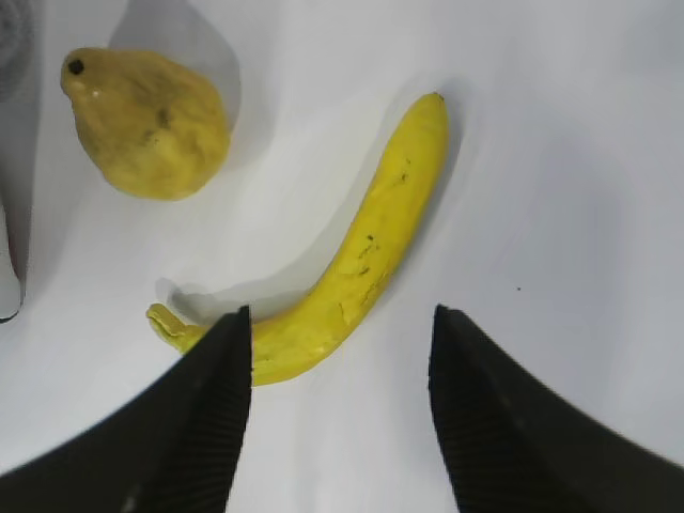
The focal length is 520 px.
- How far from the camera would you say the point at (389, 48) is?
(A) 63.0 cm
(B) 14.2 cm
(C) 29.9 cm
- C
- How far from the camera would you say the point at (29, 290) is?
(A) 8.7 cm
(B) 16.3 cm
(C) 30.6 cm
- C
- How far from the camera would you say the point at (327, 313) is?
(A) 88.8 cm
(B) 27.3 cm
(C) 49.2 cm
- B
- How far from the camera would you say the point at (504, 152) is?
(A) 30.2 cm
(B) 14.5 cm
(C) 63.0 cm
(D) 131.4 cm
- A
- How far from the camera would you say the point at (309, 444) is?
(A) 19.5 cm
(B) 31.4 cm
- B
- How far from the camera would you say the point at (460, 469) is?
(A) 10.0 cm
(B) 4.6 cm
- A
